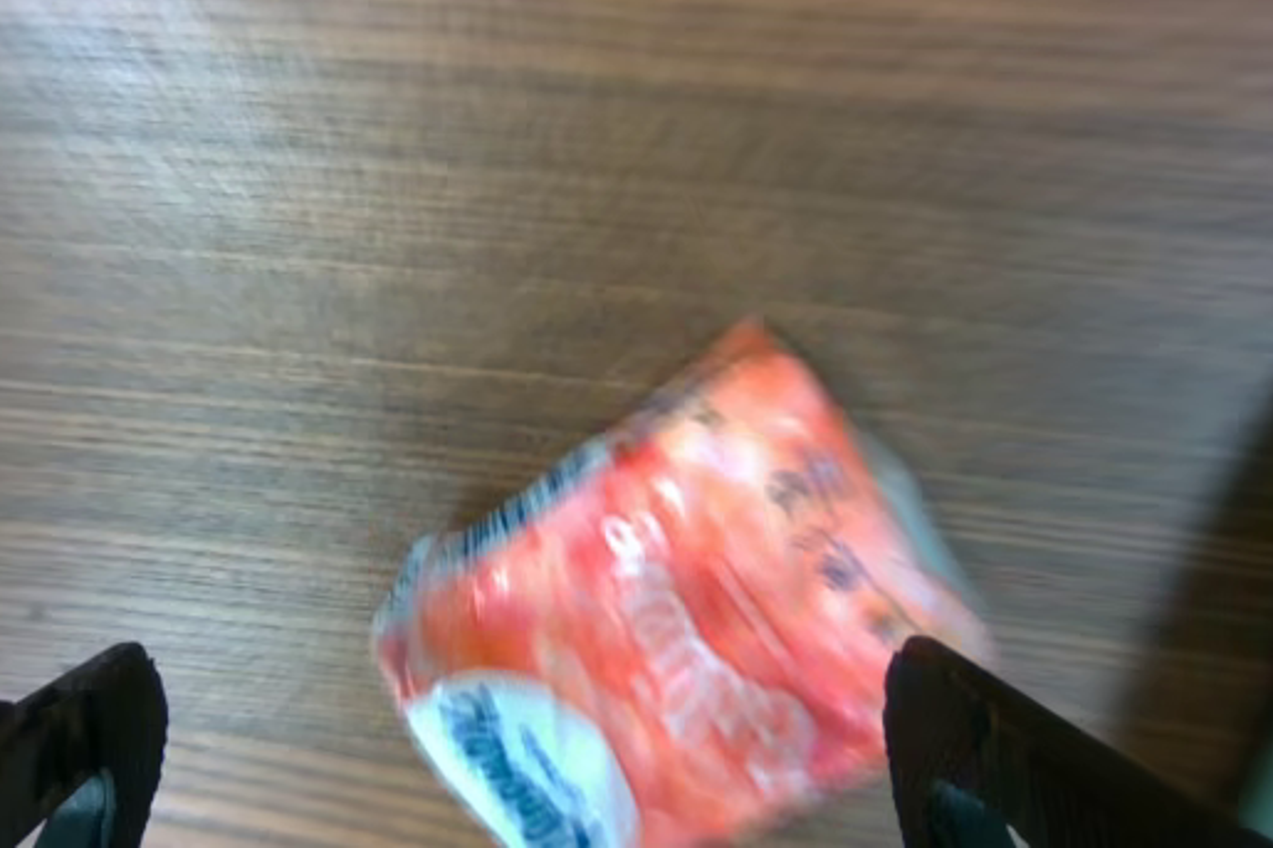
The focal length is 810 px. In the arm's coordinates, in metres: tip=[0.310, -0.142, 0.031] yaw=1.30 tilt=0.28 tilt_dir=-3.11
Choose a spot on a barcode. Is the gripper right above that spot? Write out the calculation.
Barcode: pixel (503, 517)
Spot straight below the gripper: (530, 632)
Error right in the picture ~ -0.005 m
Error up in the picture ~ 0.013 m
Picture right, in the arm's axes = (cos(yaw), sin(yaw)) = (cos(1.30), sin(1.30)) = (0.267, 0.964)
Picture up, in the arm's axes = (-sin(yaw), cos(yaw)) = (-0.964, 0.267)
Move = error right * picture right + error up * picture up = -0.005 * (0.267, 0.964) + 0.013 * (-0.964, 0.267) = (-0.014, -0.001) m
Target = tip + move = (0.310, -0.142) + (-0.014, -0.001) = (0.296, -0.143) m
Distance to move = sqrt((-0.014)**2 + (-0.001)**2) = 0.014 m
Lined up (within 0.02 m)? 0.014 < 0.02, so yes
